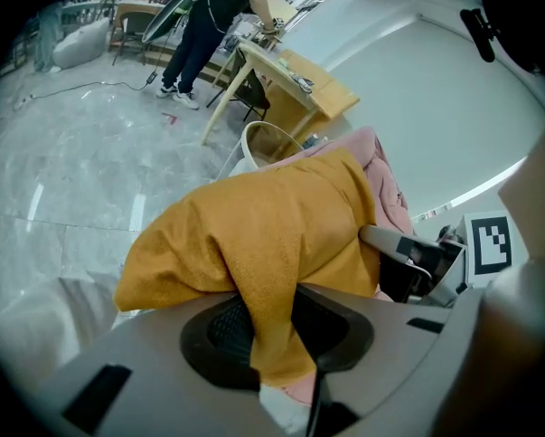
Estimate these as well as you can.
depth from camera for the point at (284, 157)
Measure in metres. ~1.196 m.
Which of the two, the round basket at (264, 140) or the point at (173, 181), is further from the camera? The round basket at (264, 140).
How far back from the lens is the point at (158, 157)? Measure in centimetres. ~68.8 cm.
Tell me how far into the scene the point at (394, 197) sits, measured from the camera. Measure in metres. ~0.423 m.
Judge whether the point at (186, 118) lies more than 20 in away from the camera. Yes.
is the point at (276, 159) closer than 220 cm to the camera Yes.
